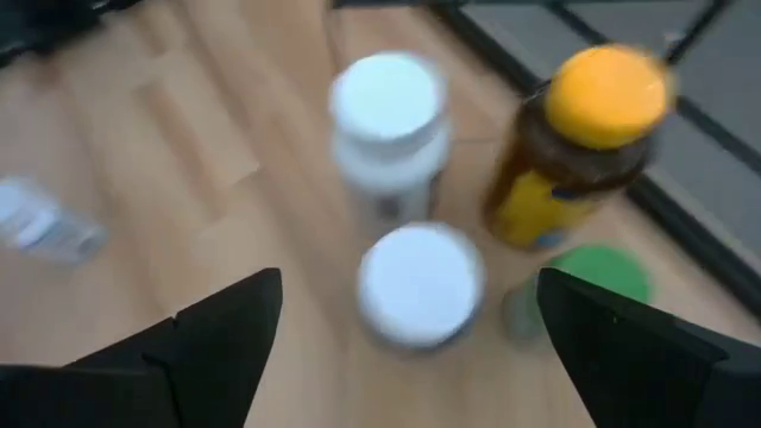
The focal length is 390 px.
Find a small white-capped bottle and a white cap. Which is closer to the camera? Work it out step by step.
Small white-capped bottle: pixel (51, 233), depth ≈ 30.5 cm
White cap: pixel (421, 269), depth ≈ 16.1 cm
Comparison: 16.1 < 30.5
Closer: white cap
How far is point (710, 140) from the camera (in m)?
0.35
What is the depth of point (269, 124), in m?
0.39
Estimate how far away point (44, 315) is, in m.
0.33
